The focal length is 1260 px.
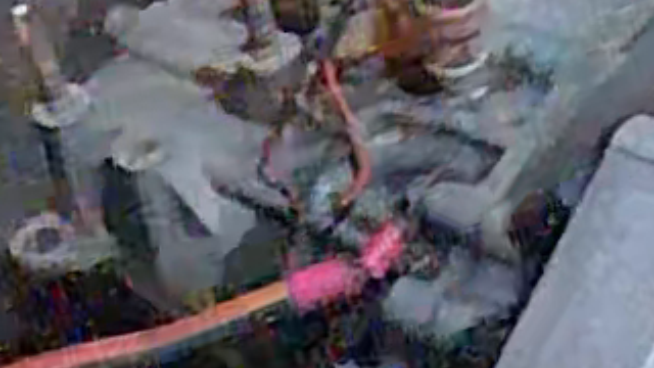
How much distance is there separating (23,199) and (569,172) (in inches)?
9.03

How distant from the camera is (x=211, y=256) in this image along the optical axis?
0.506m

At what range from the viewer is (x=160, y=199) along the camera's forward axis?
0.510m

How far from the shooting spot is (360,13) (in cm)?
45.0

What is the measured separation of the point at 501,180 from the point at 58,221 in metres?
0.197

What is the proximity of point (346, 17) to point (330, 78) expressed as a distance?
0.026m

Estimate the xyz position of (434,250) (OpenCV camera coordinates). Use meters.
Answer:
(0.035, 0.022, 0.419)

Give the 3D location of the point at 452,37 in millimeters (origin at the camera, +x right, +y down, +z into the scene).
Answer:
(42, -50, 434)

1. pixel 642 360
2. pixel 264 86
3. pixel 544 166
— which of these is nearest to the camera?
pixel 642 360

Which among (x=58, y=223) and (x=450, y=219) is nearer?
(x=450, y=219)

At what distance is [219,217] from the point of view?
0.502m

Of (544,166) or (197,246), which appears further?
(197,246)

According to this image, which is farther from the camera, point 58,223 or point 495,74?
point 58,223

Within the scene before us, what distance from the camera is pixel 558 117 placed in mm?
420

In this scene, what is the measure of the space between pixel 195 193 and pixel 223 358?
0.099m

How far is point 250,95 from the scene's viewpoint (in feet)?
1.600

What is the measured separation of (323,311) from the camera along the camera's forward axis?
0.421m

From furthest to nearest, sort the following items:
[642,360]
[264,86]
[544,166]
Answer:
1. [264,86]
2. [544,166]
3. [642,360]

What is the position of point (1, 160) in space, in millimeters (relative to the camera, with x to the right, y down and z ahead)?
(-135, -10, 511)

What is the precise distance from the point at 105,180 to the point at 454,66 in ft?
0.518

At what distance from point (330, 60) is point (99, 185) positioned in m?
0.116

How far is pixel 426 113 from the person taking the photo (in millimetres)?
449

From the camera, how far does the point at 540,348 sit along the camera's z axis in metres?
0.280
